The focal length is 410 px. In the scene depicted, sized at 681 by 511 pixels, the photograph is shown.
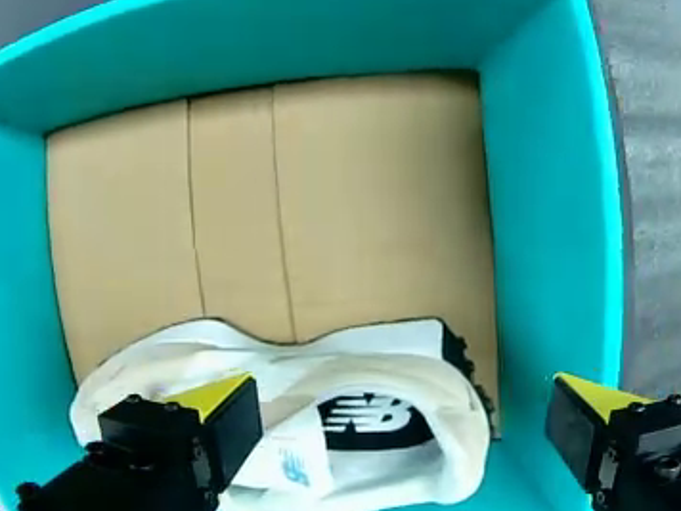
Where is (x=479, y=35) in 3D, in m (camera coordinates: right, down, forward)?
(0.074, -0.123, 0.192)

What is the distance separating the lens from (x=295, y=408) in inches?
7.25

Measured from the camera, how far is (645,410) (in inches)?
2.59

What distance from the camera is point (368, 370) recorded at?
0.654 ft

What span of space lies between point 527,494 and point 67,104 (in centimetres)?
39.8

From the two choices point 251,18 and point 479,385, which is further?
point 479,385

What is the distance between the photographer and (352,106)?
26.1cm

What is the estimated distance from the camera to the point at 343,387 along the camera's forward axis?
190 mm

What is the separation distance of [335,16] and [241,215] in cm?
14.8

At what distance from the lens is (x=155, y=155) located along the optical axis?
269mm

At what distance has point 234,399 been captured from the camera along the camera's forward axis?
9.9 cm

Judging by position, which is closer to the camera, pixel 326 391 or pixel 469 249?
pixel 326 391

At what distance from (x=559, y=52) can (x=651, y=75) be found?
0.22m

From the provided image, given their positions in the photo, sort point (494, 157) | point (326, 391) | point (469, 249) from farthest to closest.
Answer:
point (469, 249)
point (494, 157)
point (326, 391)

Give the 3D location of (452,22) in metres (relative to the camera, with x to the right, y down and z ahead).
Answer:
(0.053, -0.119, 0.175)

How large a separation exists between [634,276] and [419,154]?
21.4cm

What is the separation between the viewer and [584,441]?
0.252ft

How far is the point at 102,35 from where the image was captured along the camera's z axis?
0.476 feet

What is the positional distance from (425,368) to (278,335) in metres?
0.11

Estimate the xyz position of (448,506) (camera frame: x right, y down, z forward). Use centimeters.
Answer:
(6.1, 16.1, 21.6)

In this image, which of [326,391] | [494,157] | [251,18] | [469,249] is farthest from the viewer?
[469,249]

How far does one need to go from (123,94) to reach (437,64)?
0.22 m

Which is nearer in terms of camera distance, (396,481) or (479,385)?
(396,481)
